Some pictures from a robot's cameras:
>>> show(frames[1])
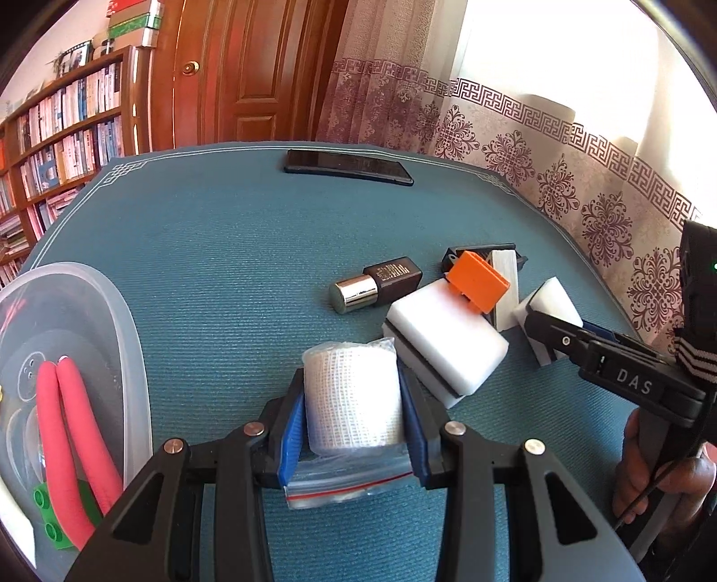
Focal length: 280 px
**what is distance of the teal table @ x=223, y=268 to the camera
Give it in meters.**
0.166 metres.

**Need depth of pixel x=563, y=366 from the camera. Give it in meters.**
0.162 metres.

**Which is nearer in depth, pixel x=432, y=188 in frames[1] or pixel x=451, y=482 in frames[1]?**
Pixel x=451, y=482 in frames[1].

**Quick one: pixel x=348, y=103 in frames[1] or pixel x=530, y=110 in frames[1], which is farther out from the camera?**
Pixel x=348, y=103 in frames[1].

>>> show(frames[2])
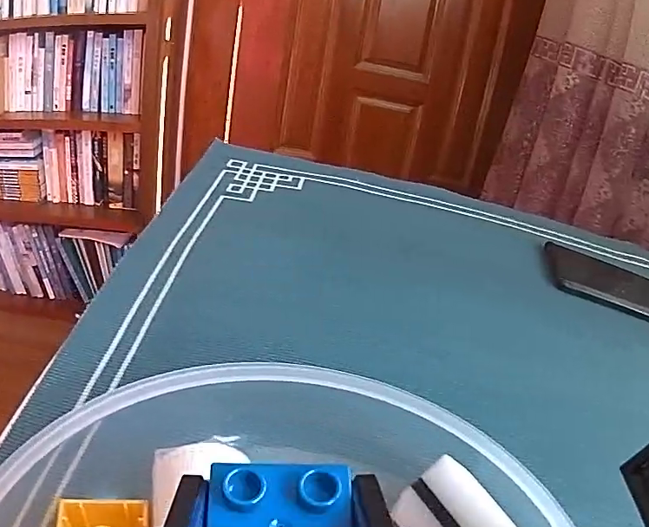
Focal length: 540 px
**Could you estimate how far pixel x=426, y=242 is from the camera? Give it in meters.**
0.421 metres.

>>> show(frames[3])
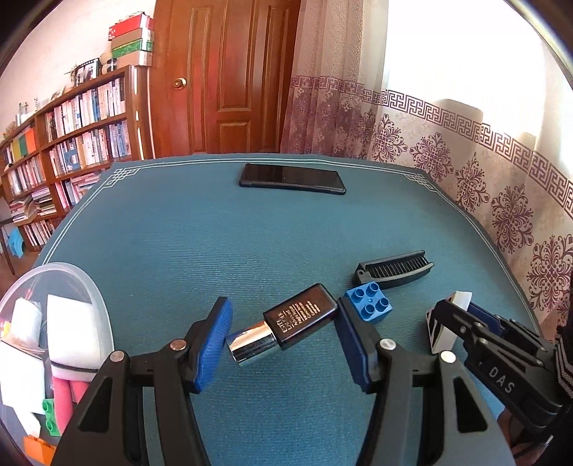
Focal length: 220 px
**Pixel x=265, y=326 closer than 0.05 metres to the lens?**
No.

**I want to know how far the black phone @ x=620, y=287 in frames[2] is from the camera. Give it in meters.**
0.417 metres.

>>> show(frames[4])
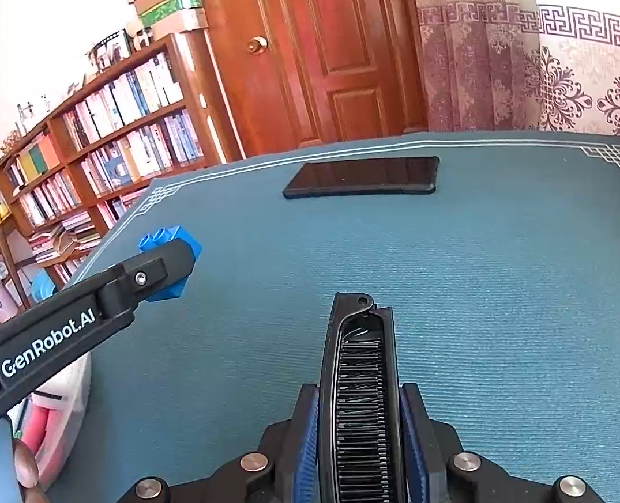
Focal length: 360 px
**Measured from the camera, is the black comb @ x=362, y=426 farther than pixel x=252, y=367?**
No.

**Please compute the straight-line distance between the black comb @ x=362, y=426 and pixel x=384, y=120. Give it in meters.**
1.275 metres.

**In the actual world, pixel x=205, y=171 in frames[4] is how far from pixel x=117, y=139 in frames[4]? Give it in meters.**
1.082 metres.

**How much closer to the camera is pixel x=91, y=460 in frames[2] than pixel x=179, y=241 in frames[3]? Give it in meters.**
0.054 metres.

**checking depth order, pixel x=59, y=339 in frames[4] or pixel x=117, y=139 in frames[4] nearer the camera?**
Pixel x=59, y=339 in frames[4].

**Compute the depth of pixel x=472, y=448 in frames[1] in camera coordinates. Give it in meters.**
0.065 metres.

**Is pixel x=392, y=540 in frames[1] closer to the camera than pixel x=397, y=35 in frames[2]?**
Yes.

